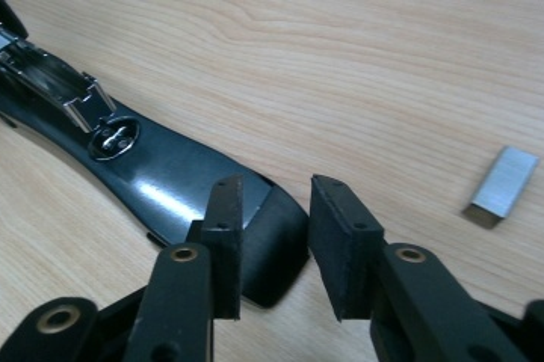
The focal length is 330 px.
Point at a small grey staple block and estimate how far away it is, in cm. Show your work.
Pixel: (508, 177)
Endpoints: (479, 224), (523, 152)
Span in pixels = sqrt((523 - 479)^2 + (224 - 152)^2) = 84 px
Real span: about 3.6 cm
Depth = focal length * real span / span in pixels = 330 * 3.6 / 84 = 14.1 cm
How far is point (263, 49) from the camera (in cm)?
21.1
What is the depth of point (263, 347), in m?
0.120
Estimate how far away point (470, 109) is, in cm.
16.3
